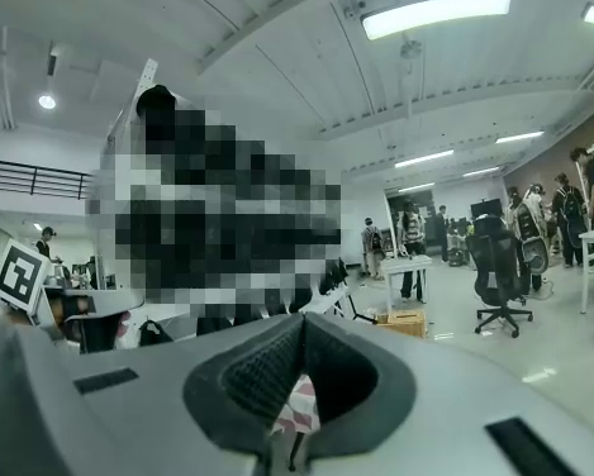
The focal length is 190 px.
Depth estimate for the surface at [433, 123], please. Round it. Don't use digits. Two hundred forty-two centimetres
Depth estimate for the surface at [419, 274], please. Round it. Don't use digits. Two hundred fifty-nine centimetres
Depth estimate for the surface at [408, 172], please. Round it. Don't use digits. Four hundred centimetres
